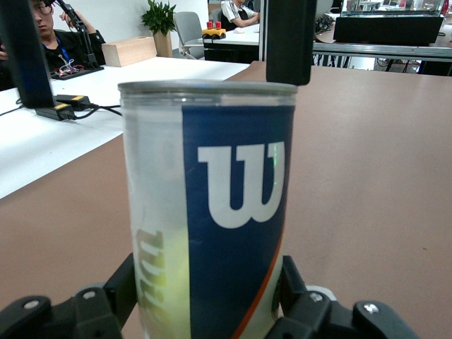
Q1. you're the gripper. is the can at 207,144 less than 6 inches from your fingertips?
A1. yes

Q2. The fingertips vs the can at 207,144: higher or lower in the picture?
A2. lower

